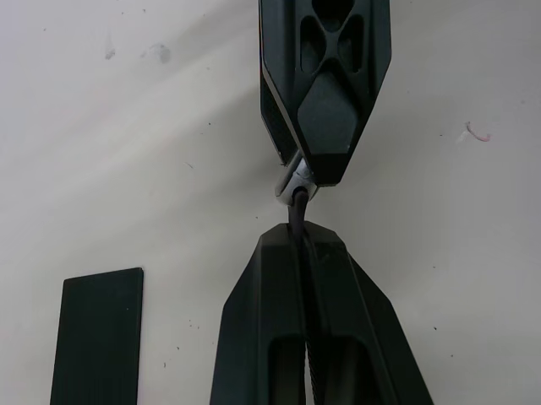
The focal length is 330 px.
how far is it the spot at column 297, row 212 to point column 172, row 333
Tell me briefly.
About 109 millimetres.

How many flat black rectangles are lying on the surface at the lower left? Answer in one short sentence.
There is one flat black rectangle.

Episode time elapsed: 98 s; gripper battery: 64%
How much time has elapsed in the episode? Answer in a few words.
98 s

Please determine how far apart point column 159, row 308 and point column 183, row 67 are. Tell me briefly.
149 millimetres

Is it point column 159, row 308 or point column 183, row 67 that's farther from the camera? Answer in a sentence.
It would be point column 183, row 67.

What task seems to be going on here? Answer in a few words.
Two grippers handling a small part

The spot at column 297, row 212 and point column 186, row 78: how much farther off is the second one? Tell me briefly.
About 120 millimetres further away.

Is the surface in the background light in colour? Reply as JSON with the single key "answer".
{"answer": "yes"}

